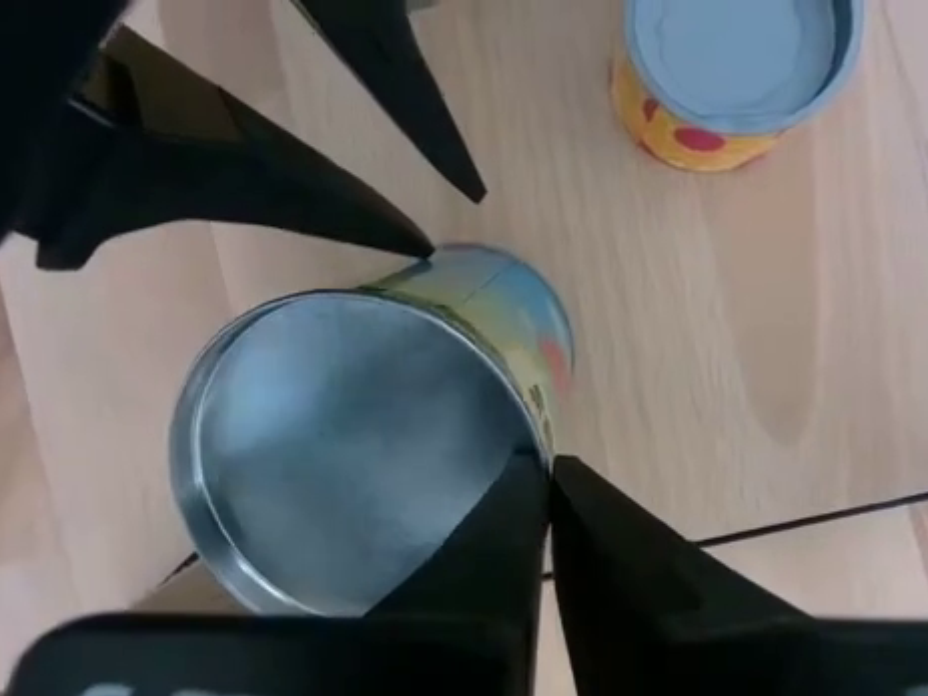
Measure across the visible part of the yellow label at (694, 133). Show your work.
Actual size ≈ 4.8 cm
Endpoints: (611, 88), (747, 162)
Apparent size = √((747 − 611)² + (162 − 88)²) = 155 px
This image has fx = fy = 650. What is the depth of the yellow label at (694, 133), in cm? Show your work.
Depth = focal length × actual size / apparent size = 650 × 4.8 / 155 = 20.1 cm
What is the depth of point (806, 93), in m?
0.18
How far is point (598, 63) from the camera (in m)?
0.21
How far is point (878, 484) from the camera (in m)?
0.20
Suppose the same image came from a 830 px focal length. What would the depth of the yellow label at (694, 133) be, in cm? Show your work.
Depth = focal length × actual size / apparent size = 830 × 4.8 / 155 = 25.7 cm
